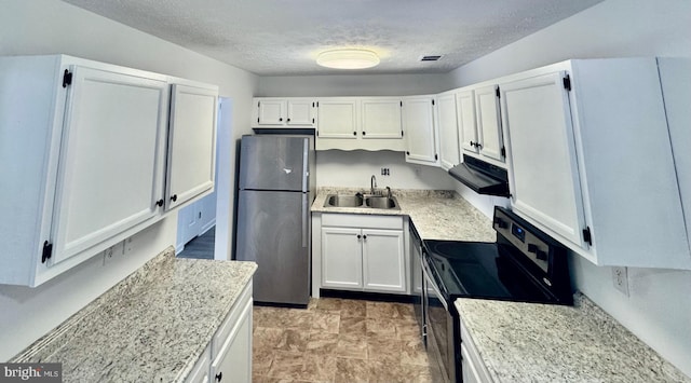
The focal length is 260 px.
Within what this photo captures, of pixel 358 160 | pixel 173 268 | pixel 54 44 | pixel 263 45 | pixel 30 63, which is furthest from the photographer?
pixel 358 160

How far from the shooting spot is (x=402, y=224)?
277 centimetres

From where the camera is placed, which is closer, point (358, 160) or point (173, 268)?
point (173, 268)

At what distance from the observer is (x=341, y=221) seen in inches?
113

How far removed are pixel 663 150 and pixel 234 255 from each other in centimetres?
316

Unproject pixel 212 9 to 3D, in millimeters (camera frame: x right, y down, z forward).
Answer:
(-677, -926, 1345)

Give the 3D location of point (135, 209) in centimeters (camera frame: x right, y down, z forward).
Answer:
(-90, 8, 114)

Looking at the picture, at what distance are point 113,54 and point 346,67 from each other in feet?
4.86

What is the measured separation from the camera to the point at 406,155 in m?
3.07

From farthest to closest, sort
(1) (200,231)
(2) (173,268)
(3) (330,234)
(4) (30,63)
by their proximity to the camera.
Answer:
(1) (200,231) > (3) (330,234) > (2) (173,268) > (4) (30,63)

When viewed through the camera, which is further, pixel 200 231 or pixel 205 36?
pixel 200 231

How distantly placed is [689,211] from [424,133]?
6.81 feet

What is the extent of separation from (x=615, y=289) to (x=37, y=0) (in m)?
2.62

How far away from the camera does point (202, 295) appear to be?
1.36 metres

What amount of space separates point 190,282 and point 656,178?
2.07m

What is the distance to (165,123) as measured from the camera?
128 centimetres

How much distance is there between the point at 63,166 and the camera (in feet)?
2.67

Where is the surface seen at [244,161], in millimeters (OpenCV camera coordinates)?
(-1066, -319, 2799)

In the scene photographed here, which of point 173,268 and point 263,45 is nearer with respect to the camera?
point 173,268

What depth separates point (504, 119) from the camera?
1371mm

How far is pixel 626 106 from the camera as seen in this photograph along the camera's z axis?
90cm

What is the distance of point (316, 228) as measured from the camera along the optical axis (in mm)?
2895

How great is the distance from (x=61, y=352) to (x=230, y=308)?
60cm
